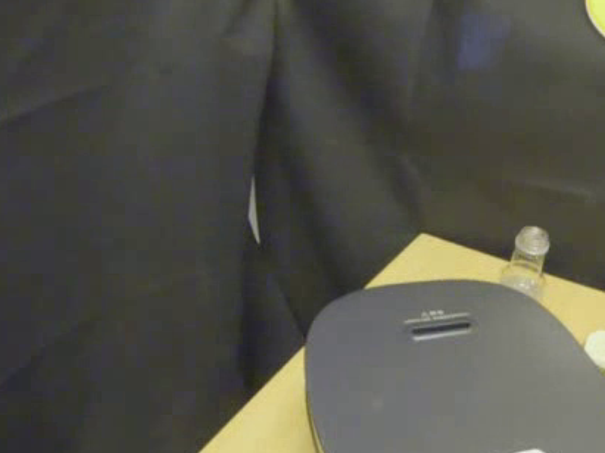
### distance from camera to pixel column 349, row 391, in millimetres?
about 320mm

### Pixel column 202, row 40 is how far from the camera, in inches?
about 29.3in

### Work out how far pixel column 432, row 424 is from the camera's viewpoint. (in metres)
about 0.285m

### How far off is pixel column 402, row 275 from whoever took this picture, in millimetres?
about 775mm

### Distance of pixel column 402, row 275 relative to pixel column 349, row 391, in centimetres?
about 47.9cm

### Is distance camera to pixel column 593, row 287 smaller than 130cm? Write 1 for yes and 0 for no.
1

